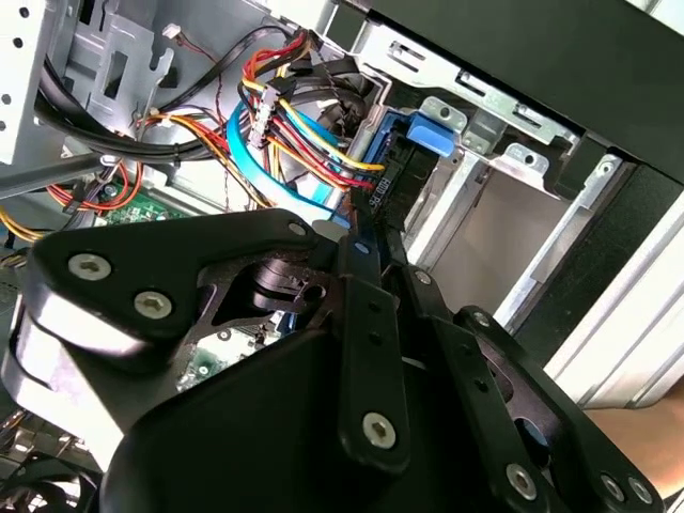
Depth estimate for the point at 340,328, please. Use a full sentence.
From where the picture was taken, the point at 340,328 is about 87 millimeters away.

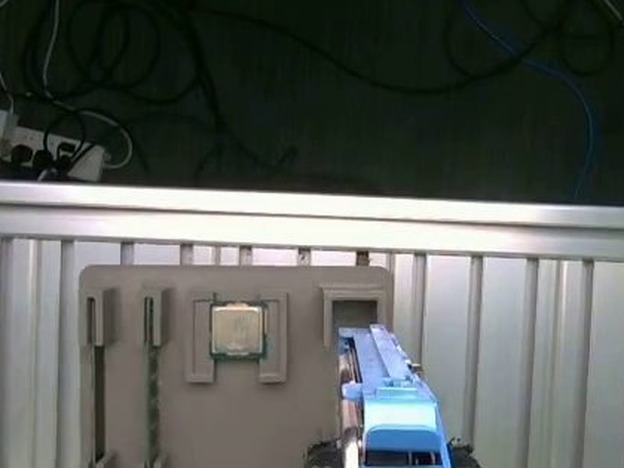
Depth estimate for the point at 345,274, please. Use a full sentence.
From where the picture was taken, the point at 345,274 is about 396 millimeters away.

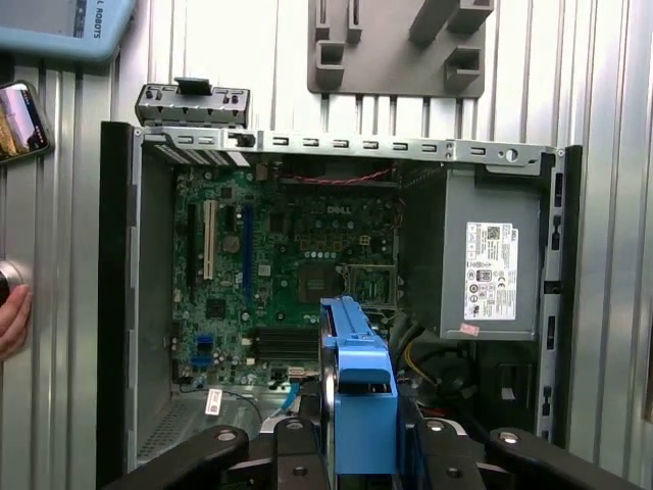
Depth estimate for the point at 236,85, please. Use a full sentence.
From where the picture was taken, the point at 236,85 is about 462 millimeters away.

